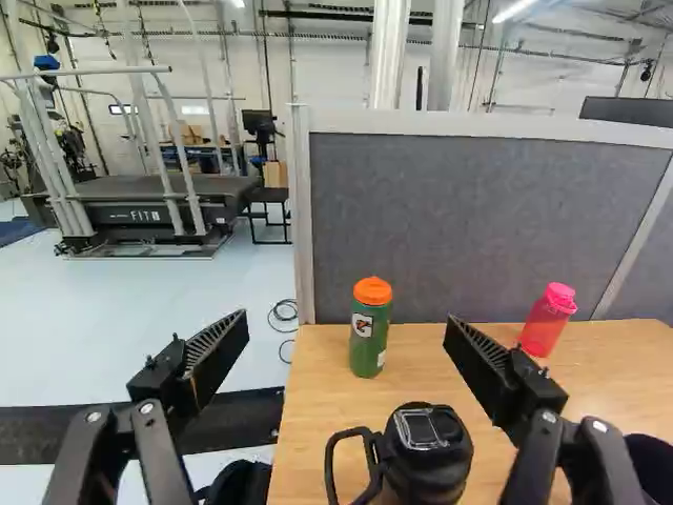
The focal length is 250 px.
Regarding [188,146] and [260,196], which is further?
[188,146]

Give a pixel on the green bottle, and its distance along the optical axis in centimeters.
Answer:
(368,336), 45.6 centimeters

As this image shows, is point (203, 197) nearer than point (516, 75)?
Yes

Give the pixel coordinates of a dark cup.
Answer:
(650, 467)

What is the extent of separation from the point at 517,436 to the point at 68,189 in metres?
3.20

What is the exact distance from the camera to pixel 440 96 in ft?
3.39

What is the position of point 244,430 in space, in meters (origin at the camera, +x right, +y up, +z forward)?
(-0.415, -0.702, 1.035)

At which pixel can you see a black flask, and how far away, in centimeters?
(421, 452), 17.7 centimeters

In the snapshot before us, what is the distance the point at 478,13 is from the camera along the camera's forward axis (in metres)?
4.44

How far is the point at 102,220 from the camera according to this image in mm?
2282

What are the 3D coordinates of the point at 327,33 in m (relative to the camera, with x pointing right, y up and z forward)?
(-0.291, 3.894, 4.247)

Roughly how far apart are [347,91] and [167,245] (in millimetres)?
4145

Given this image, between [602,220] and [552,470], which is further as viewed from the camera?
[602,220]

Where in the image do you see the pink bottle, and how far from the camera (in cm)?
(550, 319), 52.7 cm

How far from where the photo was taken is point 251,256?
98.85 inches

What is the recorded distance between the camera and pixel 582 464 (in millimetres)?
97

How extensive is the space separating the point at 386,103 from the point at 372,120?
0.75 meters

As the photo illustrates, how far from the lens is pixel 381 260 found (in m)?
0.60

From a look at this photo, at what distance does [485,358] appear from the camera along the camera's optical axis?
0.434ft

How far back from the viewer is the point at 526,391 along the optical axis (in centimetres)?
11.2

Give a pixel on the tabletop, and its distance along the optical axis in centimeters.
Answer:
(314, 442), 40.1 centimeters

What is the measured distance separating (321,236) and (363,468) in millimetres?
422
